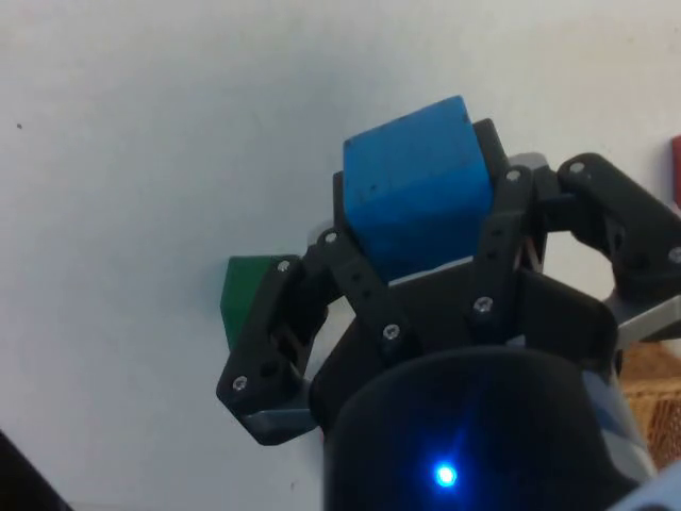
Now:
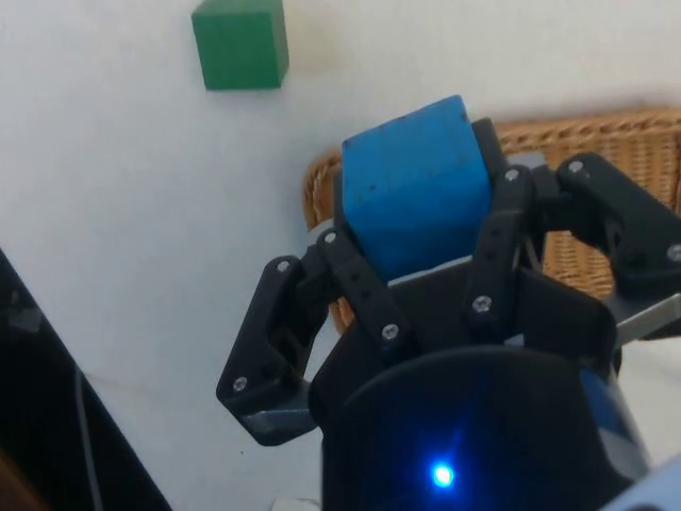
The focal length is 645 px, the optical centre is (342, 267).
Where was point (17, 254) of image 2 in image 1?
[23, 446]
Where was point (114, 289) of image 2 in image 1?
[120, 470]
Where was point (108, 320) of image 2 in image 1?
[113, 493]
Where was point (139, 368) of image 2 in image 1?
out of view
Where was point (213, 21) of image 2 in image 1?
[241, 314]
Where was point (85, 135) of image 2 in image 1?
[98, 359]
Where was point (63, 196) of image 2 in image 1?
[72, 403]
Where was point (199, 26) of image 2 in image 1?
[227, 317]
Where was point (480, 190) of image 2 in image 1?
moved
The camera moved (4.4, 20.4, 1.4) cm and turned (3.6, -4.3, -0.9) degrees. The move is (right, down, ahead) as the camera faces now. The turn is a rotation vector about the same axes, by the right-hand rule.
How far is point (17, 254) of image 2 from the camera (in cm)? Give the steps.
Match in image 1: (23, 446)
Lens distortion: small
Without the rotation = (23, 446) rotated by (-3.6, 4.3, 0.9) degrees = (73, 479)
Shift in y = 479 - 254 = 225 px
Pixels from centre = 479 - 267 = 212 px
Depth = (focal length × move down - pixels from centre × move ahead) / shift = (645 × 20.4 - 212 × 1.4) / 225 = (13158 - 296.8) / 225 = 12861.2 / 225 = 57.2 cm
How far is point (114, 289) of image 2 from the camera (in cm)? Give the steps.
Match in image 1: (120, 470)
Lens distortion: small
Without the rotation = (120, 470) rotated by (-3.6, 4.3, 0.9) degrees = (165, 507)
Shift in y = 507 - 289 = 218 px
Pixels from centre = 507 - 267 = 240 px
Depth = (focal length × move down - pixels from centre × move ahead) / shift = (645 × 20.4 - 240 × 1.4) / 218 = (13158 - 336) / 218 = 12822 / 218 = 58.8 cm
